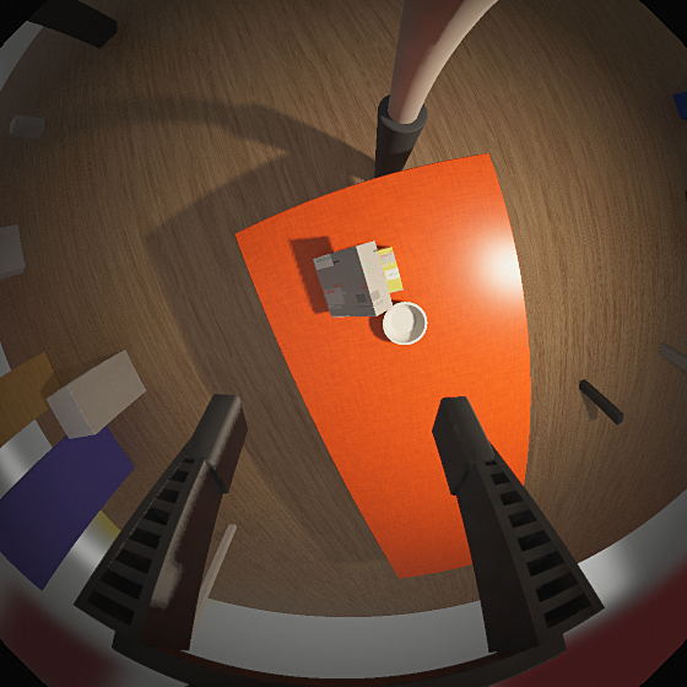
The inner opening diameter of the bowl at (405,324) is 74 millimetres.
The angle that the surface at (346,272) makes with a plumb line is 49°.
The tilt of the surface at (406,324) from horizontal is 1°.
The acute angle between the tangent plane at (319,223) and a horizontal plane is 0°.
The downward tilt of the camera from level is 68°.
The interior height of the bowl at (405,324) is 22 millimetres.
